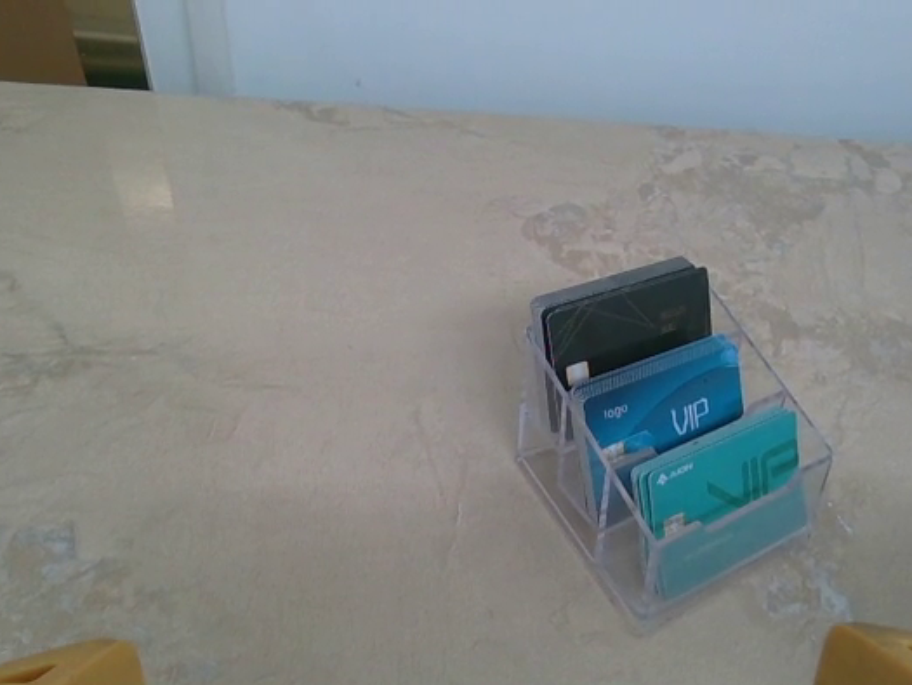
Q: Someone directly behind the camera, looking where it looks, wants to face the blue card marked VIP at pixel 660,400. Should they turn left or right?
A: right
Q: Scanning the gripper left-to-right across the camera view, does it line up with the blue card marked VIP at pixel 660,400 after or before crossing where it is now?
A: after
